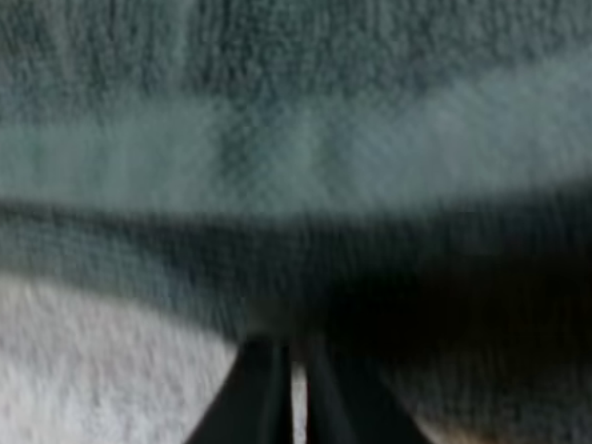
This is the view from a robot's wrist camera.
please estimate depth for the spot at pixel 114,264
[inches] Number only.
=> 6
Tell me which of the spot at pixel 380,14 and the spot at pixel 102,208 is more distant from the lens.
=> spot at pixel 102,208
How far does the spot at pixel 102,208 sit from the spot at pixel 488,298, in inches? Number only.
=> 3
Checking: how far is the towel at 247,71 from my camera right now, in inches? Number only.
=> 5
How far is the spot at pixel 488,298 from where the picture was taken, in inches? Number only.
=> 5
